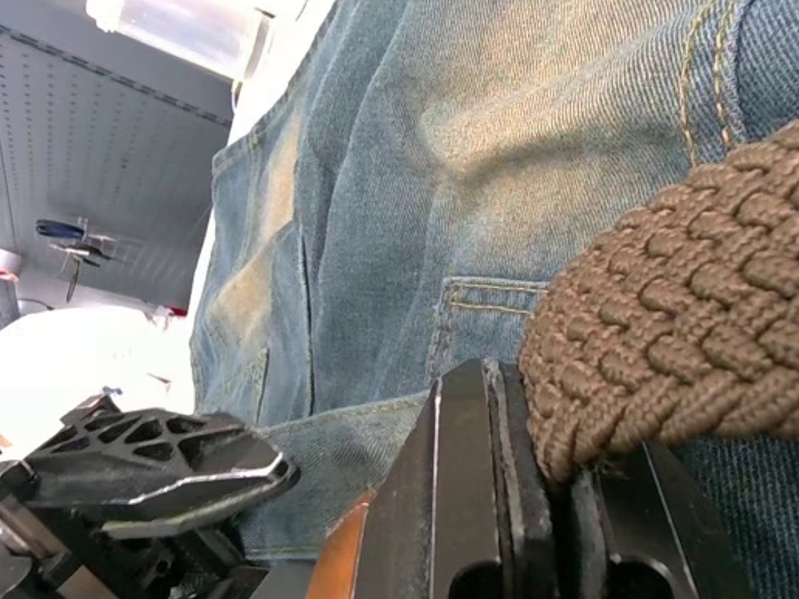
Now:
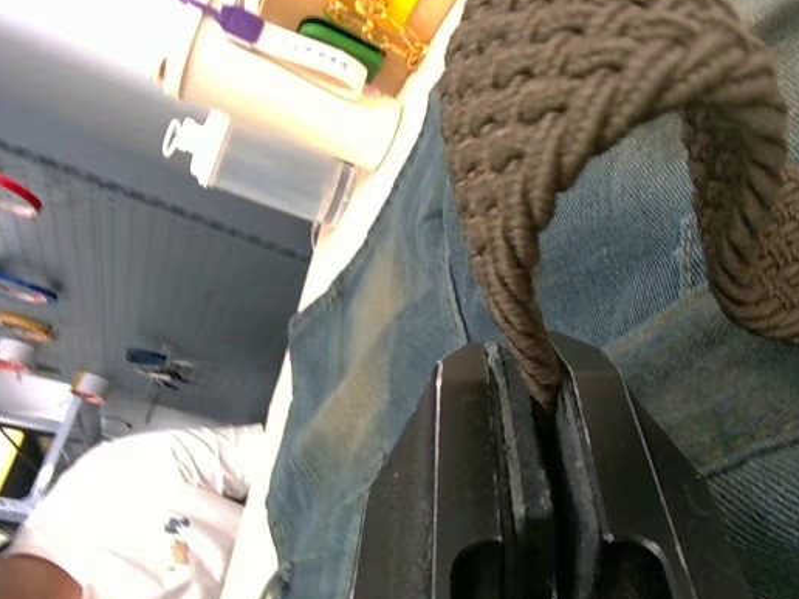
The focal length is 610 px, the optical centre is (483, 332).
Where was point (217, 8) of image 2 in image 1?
out of view
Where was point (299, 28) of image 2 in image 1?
out of view
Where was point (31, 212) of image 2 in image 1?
out of view
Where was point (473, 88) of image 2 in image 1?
moved
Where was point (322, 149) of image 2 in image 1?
out of view
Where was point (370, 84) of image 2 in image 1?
out of view
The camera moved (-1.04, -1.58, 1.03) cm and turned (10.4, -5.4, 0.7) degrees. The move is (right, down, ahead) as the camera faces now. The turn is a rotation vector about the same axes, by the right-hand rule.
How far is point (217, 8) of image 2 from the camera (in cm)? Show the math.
Same point in image 1: out of view, so can't triangulate
Depth ≈ 45.3 cm
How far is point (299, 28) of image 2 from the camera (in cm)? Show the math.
Same point in image 1: out of view, so can't triangulate
Depth ≈ 50.6 cm
